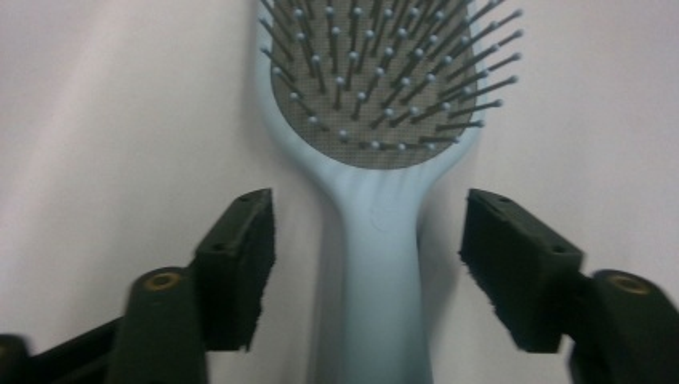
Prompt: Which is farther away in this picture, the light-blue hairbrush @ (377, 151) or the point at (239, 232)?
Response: the light-blue hairbrush @ (377, 151)

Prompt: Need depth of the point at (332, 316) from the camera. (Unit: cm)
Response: 10.3 cm

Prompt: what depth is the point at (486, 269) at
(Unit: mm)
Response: 82 mm

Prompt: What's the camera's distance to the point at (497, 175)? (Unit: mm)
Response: 118 mm

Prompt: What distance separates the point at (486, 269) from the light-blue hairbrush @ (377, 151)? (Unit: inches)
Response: 1.5 in

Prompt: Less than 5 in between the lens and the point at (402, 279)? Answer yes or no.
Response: yes

